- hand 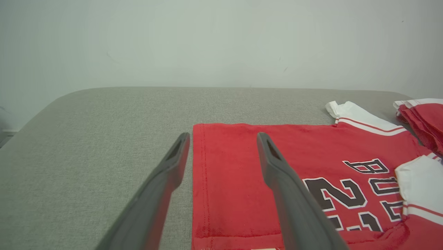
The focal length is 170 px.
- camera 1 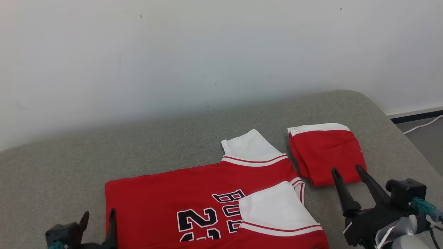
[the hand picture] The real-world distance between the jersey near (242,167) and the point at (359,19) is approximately 634 mm.
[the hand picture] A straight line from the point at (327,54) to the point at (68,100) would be 771 mm long.
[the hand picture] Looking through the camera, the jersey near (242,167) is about 228 mm away.
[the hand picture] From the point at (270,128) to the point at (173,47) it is 398 mm.
